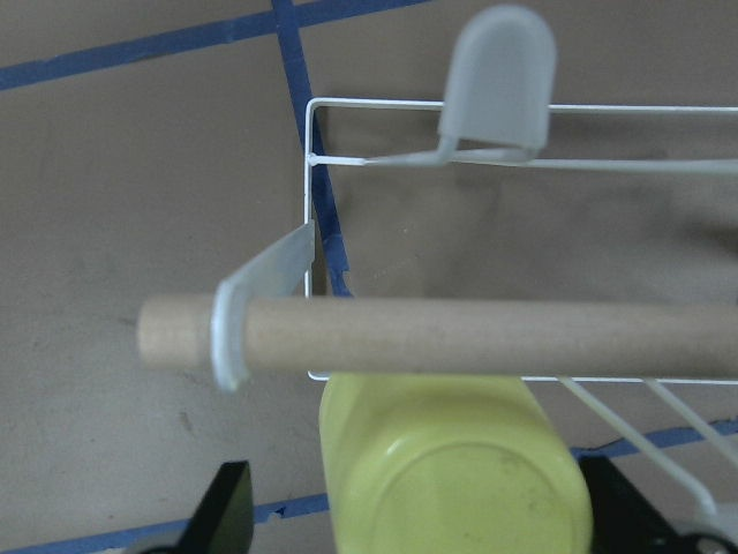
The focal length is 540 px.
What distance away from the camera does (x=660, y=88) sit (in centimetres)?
25.2

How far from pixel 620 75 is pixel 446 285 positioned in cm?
12.8

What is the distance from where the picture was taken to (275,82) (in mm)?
251

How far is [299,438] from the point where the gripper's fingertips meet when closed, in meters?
0.131

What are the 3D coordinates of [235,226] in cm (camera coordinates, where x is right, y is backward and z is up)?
(-6.6, -26.2, 2.4)

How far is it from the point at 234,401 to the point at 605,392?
7.52 inches

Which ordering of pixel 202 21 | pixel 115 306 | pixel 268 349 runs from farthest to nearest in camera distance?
pixel 115 306 → pixel 202 21 → pixel 268 349

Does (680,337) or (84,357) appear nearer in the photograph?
(680,337)

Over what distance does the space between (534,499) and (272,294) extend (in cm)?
8.7

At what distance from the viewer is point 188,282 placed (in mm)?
266

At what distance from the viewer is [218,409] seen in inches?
10.88

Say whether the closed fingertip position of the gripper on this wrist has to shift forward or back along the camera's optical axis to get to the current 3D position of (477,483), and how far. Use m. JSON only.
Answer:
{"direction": "back", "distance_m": 0.047}

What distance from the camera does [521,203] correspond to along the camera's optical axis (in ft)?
0.854

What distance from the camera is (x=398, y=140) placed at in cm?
25.5

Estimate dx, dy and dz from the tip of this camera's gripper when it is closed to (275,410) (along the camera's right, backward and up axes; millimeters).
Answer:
(-61, -117, -11)

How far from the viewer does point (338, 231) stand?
0.261 meters

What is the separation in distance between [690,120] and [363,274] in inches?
6.77

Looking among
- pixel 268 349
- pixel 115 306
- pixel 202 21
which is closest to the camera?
pixel 268 349

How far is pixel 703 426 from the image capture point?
0.279 metres

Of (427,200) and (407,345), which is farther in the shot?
(427,200)

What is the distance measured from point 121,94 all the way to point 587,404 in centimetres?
27.6

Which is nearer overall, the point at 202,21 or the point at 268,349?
the point at 268,349

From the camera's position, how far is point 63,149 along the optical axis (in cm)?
25.5

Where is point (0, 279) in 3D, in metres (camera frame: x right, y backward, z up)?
(-0.184, -0.265, -0.001)

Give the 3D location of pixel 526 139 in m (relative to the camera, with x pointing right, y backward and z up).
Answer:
(0.029, -0.102, 0.026)

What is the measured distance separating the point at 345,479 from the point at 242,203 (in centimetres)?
17.1

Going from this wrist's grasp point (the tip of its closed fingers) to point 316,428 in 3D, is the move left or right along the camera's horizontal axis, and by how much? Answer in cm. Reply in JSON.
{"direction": "left", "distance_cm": 4.0}
